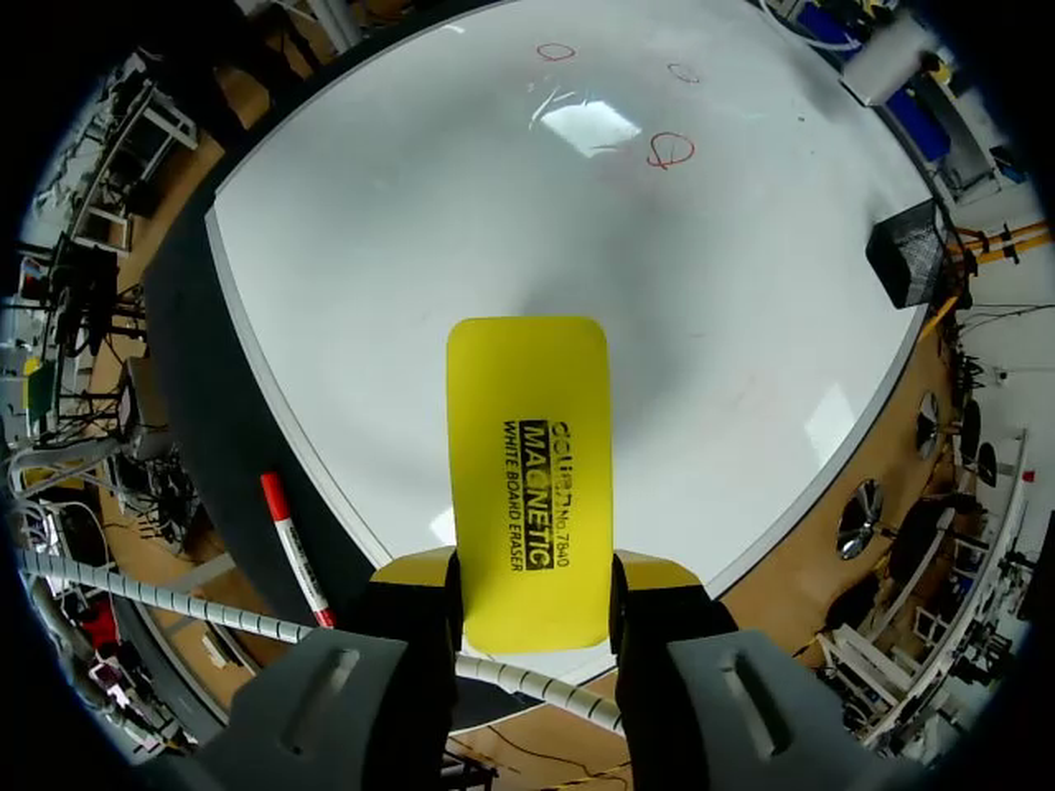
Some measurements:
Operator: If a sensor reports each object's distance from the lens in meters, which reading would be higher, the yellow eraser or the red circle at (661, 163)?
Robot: The red circle
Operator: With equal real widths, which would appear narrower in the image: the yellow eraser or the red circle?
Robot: The red circle
